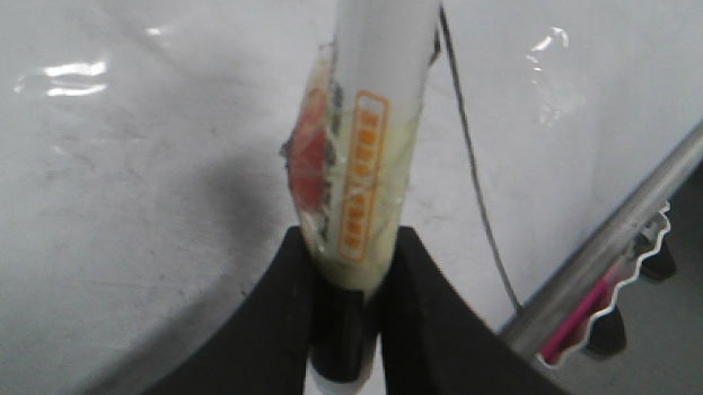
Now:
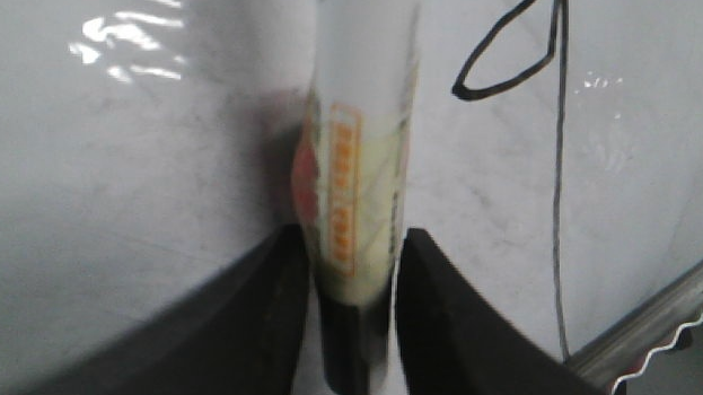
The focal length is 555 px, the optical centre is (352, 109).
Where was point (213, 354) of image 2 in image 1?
on the gripper
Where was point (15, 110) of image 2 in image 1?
out of view
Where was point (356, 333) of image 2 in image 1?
moved
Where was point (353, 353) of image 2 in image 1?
moved
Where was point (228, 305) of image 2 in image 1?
on the gripper
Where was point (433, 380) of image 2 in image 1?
on the gripper
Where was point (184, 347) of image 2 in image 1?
on the gripper
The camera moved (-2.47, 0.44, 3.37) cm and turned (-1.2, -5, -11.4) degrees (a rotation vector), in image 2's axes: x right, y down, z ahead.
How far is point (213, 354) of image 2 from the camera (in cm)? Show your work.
Match in image 1: it moves with the camera, so can't triangulate
Depth ≈ 6.9 cm
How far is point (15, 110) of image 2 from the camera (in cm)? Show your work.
Match in image 1: out of view, so can't triangulate
Depth ≈ 9.4 cm
